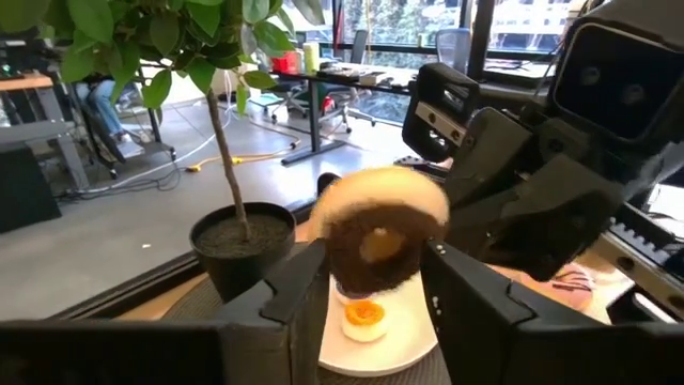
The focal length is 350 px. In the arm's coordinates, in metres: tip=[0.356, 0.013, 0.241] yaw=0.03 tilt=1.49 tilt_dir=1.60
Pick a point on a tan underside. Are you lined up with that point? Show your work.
Tan underside: at (379, 241)
Where the gripper would land if it went straight down: (377, 256)
Gap right in the image ≈ 0.001 m
Gap up in the image ≈ 0.004 m
Image right, in the arm's axes = (cos(yaw), sin(yaw)) = (cos(0.03), sin(0.03)) = (1.000, 0.030)
Image up, in the arm's axes = (-sin(yaw), cos(yaw)) = (-0.030, 1.000)
Move = gap right * image right + gap up * image up = 0.001 * (1.000, 0.030) + 0.004 * (-0.030, 1.000) = (0.001, 0.004) m
Goal = tip + move = (0.356, 0.013) + (0.001, 0.004) = (0.357, 0.017) m
Distance to move = sqrt(0.001^2 + 0.004^2) = 0.004 m
Lined up (within 0.02 m)? 0.004 < 0.02, so yes
